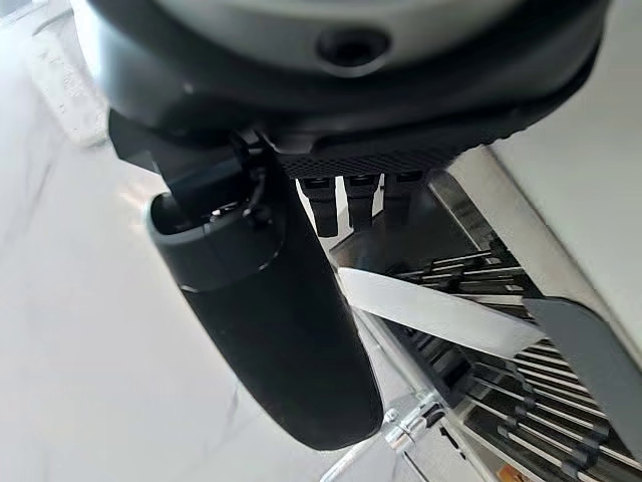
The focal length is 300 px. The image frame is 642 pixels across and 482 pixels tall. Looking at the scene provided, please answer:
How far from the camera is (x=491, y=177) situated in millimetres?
114

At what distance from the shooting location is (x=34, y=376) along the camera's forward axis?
18.78 inches

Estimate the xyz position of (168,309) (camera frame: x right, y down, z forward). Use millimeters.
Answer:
(-256, 96, 511)

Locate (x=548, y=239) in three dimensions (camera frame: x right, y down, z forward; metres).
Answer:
(0.083, -0.005, 0.110)

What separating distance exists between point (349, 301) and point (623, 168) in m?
0.206

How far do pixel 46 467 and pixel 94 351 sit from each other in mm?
188

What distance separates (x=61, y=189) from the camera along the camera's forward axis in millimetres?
505

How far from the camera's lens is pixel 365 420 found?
7.7 cm

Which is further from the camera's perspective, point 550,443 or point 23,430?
point 23,430

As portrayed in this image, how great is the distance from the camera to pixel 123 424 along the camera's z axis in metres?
0.487

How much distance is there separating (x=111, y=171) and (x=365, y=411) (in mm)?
600

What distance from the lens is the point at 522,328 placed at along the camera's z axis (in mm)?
181

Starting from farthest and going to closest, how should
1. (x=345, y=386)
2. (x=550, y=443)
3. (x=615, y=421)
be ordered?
1. (x=550, y=443)
2. (x=615, y=421)
3. (x=345, y=386)

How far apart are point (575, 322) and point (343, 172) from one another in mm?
115

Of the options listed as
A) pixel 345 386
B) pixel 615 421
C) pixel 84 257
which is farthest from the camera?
pixel 84 257

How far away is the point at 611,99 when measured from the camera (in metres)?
0.071

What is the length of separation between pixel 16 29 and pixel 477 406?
3.177 ft

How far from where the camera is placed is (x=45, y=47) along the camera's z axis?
0.503 metres

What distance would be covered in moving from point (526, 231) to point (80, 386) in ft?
2.071

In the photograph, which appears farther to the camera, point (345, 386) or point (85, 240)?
point (85, 240)

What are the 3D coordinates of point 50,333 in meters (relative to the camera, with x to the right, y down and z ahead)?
(-0.432, 0.130, 0.484)

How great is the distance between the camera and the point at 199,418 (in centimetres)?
50.3

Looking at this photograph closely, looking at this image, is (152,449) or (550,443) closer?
(550,443)
